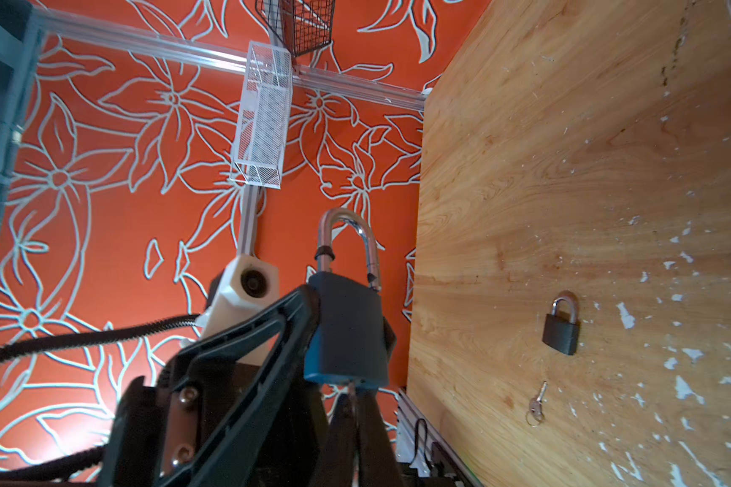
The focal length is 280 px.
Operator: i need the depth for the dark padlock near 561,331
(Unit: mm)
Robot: 278 millimetres
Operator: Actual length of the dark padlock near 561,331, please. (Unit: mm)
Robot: 57 millimetres
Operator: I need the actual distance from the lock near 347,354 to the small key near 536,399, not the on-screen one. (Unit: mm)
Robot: 318 millimetres
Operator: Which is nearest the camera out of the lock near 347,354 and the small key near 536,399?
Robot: the lock
